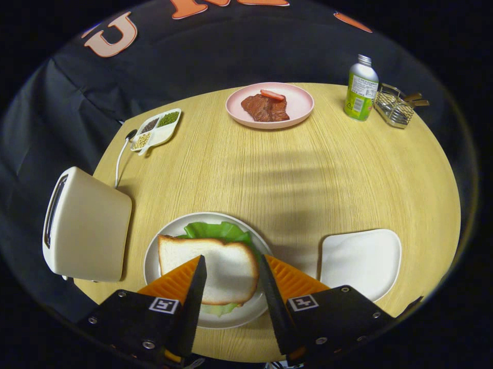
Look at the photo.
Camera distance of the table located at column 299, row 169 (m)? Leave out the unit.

0.280

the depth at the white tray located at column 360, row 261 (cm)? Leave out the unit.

17.7

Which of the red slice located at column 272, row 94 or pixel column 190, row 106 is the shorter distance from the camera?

red slice located at column 272, row 94

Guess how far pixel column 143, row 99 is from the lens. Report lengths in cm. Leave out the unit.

65.5

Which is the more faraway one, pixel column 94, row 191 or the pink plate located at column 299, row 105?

pink plate located at column 299, row 105

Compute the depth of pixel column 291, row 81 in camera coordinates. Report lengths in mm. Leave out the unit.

491

